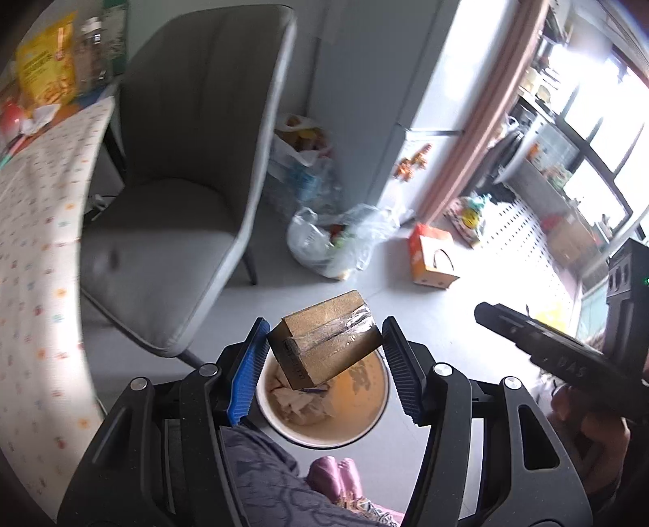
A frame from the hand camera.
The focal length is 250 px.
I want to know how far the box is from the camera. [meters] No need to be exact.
0.10
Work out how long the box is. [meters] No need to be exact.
0.05
